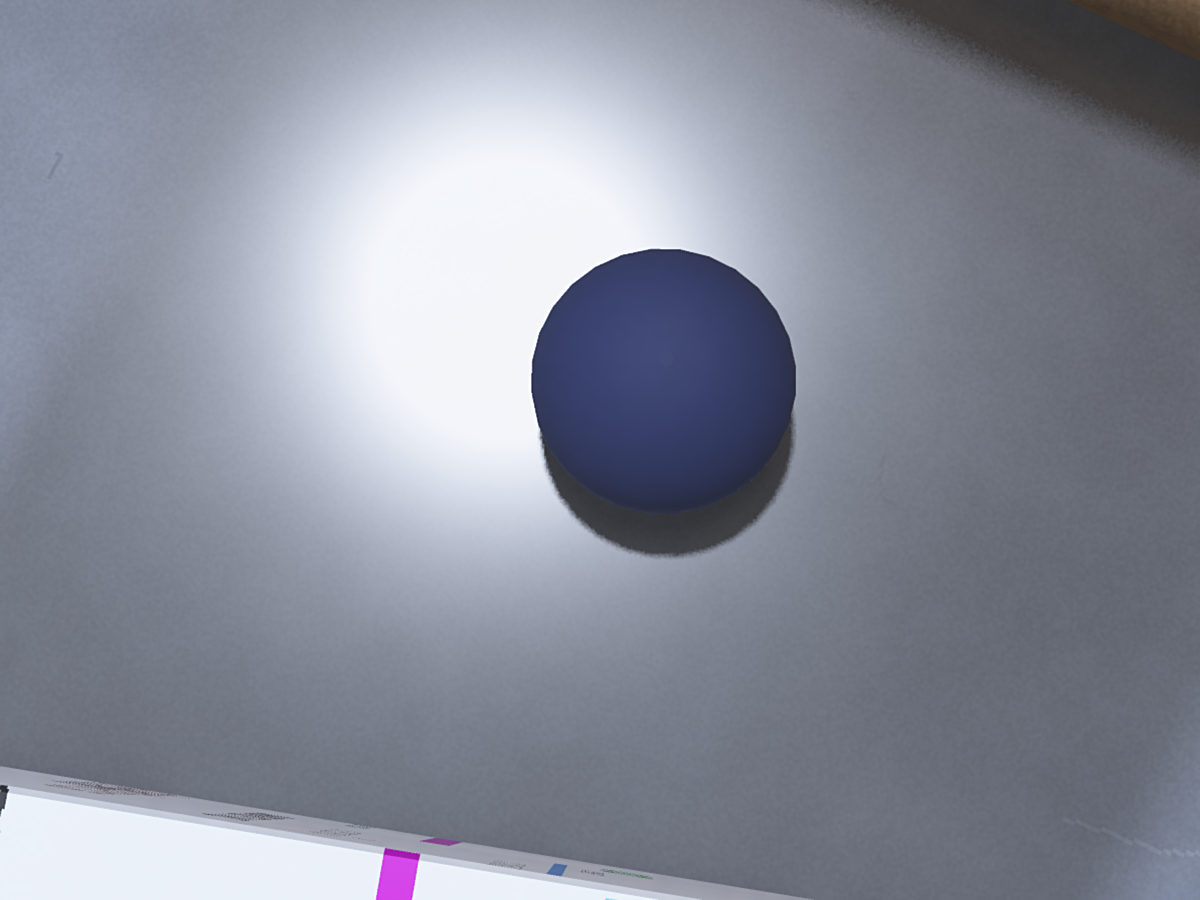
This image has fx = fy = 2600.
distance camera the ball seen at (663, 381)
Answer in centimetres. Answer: It's about 37.0 cm away.
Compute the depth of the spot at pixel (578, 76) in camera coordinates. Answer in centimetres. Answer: Somewhere near 41.7 cm.
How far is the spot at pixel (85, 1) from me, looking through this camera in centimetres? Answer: It's roughly 41.9 cm from the lens.
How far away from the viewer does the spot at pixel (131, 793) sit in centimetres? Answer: I'd say 36.5 cm.
